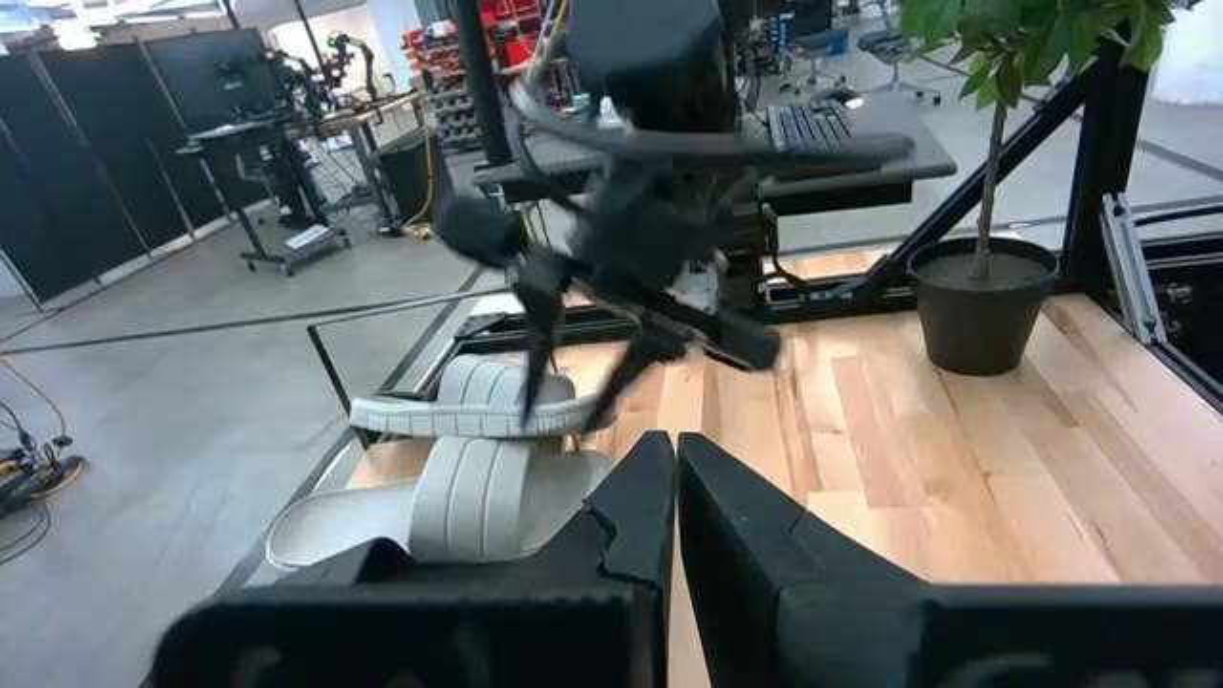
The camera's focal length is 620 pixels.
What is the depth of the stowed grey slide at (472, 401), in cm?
48.0
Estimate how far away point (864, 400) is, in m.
0.58
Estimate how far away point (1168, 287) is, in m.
0.64
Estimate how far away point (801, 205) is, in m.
0.96
